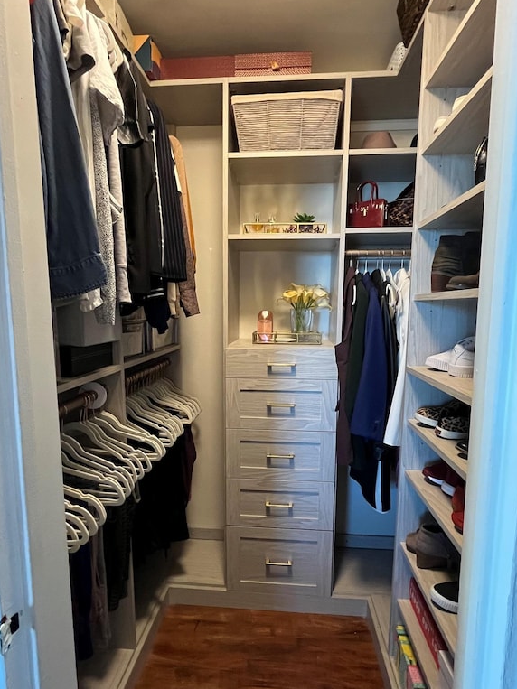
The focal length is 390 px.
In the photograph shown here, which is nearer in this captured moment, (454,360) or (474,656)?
(474,656)

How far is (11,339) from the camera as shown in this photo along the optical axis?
527 millimetres

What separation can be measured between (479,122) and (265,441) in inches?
51.0

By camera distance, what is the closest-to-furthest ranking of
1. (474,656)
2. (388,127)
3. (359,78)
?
1. (474,656)
2. (359,78)
3. (388,127)

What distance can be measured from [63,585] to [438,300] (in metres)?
1.21

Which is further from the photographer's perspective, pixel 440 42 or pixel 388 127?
pixel 388 127

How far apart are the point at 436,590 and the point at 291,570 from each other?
80 cm

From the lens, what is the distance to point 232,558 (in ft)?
5.67

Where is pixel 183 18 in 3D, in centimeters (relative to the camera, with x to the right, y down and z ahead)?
(-28, -122, 152)

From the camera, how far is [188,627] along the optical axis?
1645 mm

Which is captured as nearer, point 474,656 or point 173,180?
point 474,656

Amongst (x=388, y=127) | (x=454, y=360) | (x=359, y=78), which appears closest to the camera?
(x=454, y=360)

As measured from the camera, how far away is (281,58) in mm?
1566

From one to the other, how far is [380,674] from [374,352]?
3.98 feet

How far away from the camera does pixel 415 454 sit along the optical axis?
1370 mm

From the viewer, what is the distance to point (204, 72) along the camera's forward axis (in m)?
1.63

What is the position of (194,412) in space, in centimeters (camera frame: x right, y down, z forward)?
(-28, 30, 174)

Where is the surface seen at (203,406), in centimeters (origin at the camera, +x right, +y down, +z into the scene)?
(-29, 34, 210)

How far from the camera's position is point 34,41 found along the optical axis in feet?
2.37

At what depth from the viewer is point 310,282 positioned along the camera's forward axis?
1993mm

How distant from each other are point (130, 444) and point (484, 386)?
1.10 meters

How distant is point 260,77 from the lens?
61.5 inches

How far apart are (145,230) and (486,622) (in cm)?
109
